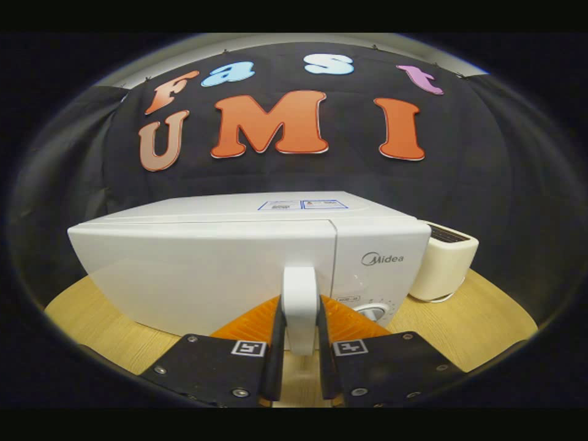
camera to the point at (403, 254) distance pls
12.7 cm

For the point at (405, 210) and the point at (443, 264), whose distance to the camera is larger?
the point at (405, 210)

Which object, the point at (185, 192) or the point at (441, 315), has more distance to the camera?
the point at (185, 192)

